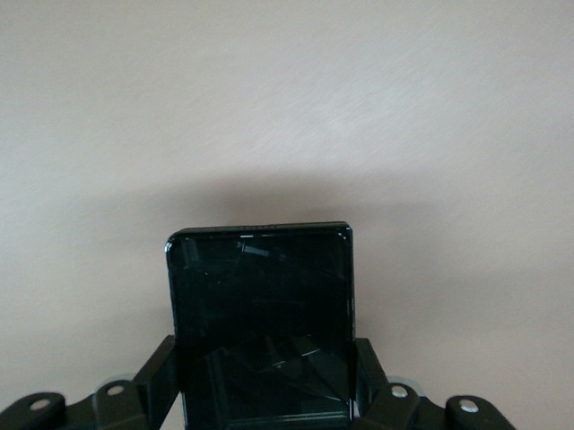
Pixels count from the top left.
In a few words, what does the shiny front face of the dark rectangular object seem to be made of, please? Glass or glossy plastic
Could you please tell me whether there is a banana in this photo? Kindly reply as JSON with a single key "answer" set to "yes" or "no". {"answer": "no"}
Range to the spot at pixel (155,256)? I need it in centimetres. 19.3 centimetres
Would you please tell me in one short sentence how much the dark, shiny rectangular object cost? I'm sorry, but its price can't be told from the photo.
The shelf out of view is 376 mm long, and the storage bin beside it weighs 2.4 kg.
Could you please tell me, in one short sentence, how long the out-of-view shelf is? The out-of-view shelf is 376 mm long.
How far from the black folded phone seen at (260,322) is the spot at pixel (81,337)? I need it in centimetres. 13.4 centimetres
